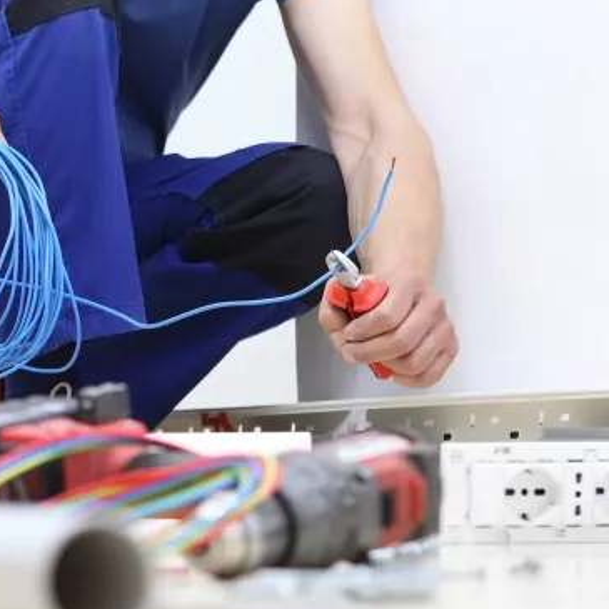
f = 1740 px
Could a parallel gripper set to 2 cm close around the wire cutter? Write 1 for yes and 0 for no. -> 0
Need the closer of the power drill at [269, 536] and the wire cutter to the camera. Tell me briefly. -> The power drill.
The power drill at [269, 536] is how far from the wire cutter at [356, 296] in cm? Tell me briefly. -> Estimated: 56.5 cm.
